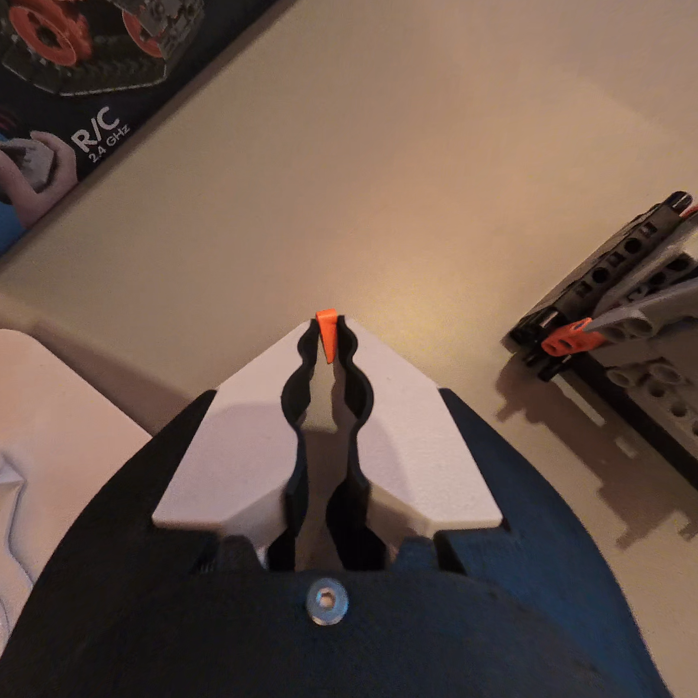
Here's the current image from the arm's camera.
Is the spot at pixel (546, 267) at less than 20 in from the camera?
Yes.
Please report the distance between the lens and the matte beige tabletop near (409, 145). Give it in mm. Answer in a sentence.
The camera is separated from the matte beige tabletop near (409, 145) by 166 mm.
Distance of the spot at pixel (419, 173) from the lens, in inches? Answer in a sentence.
The range from the camera to the spot at pixel (419, 173) is 6.5 in.
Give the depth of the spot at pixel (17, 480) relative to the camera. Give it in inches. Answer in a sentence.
Looking through the camera, the spot at pixel (17, 480) is about 5.3 in away.
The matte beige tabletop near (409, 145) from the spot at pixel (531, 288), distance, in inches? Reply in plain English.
Straight-line distance, the matte beige tabletop near (409, 145) to the spot at pixel (531, 288): 3.4 in.
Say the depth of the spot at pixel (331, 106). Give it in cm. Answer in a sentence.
From where the picture was taken, the spot at pixel (331, 106) is about 16.9 cm away.
